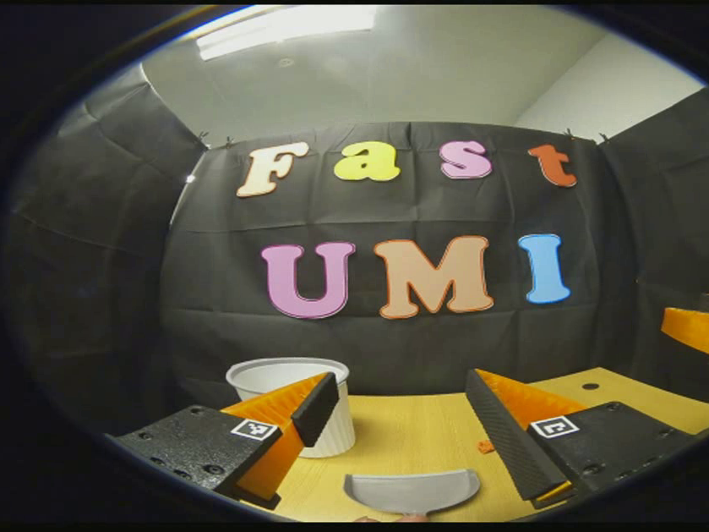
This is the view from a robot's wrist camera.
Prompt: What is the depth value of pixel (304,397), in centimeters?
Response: 11.0 cm

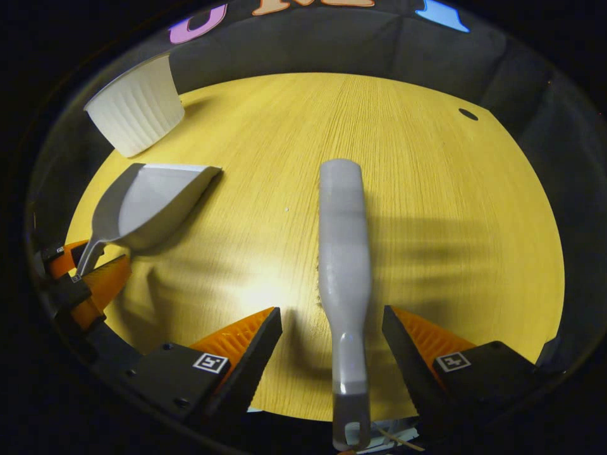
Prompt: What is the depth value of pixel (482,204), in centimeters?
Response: 17.6 cm

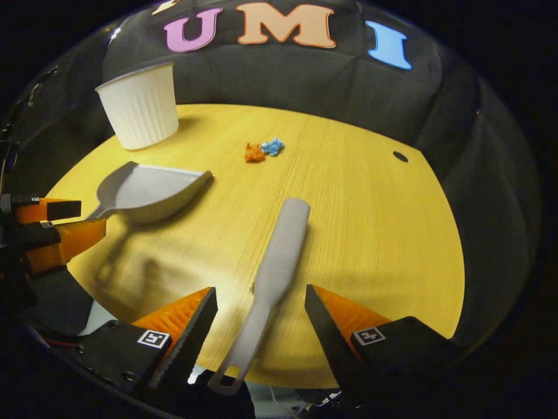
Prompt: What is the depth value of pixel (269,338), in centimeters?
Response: 15.5 cm

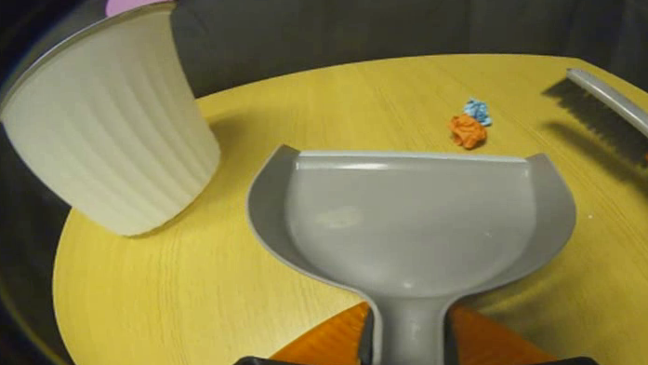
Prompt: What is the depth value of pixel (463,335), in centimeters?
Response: 8.9 cm

